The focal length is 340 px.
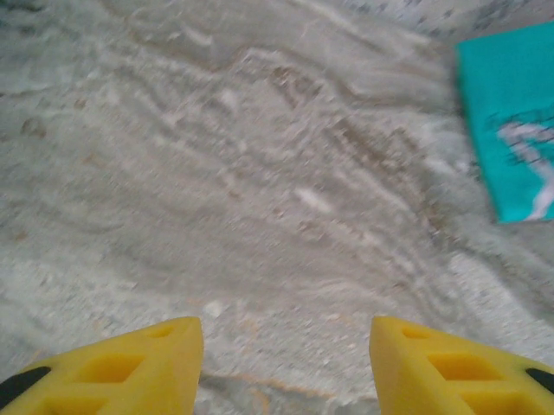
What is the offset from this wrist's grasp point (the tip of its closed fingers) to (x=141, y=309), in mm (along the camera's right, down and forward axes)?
(-84, 25, 107)

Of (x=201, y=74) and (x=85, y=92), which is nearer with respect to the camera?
(x=85, y=92)

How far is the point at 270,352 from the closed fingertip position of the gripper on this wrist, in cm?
13.5

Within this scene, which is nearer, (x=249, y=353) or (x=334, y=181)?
(x=249, y=353)

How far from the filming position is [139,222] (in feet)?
0.722

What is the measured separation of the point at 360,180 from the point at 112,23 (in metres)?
0.245

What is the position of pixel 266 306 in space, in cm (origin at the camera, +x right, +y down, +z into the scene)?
(-1.0, 6.6, 22.6)

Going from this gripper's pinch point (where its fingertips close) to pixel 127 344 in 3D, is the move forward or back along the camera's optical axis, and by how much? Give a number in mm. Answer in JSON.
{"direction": "back", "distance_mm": 20}

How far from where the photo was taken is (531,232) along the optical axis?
0.350 meters

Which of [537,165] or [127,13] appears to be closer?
[127,13]

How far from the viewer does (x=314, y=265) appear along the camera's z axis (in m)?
0.250

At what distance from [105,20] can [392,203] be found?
0.286m

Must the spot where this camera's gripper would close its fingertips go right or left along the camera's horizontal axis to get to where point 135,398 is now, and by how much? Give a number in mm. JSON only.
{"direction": "left", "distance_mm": 25}

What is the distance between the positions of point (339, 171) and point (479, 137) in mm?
183

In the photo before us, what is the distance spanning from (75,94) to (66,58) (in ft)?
0.110

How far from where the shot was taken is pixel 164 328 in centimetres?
8.2

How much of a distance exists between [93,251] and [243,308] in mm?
99

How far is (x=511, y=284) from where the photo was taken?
0.311m

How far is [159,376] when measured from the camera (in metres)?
0.065

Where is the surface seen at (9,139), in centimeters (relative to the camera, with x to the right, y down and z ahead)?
(-17.2, -4.3, 21.3)

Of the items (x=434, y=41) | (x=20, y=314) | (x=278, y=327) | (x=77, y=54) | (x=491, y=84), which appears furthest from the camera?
(x=434, y=41)

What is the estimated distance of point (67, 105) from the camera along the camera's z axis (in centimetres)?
23.4

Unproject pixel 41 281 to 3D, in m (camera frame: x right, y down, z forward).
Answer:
(-0.135, 0.041, 0.188)

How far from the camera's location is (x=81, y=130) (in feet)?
0.758

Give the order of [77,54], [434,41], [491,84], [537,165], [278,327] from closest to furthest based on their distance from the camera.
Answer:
[278,327]
[77,54]
[537,165]
[491,84]
[434,41]

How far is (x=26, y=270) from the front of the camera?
18.8cm

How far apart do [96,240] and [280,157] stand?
147mm
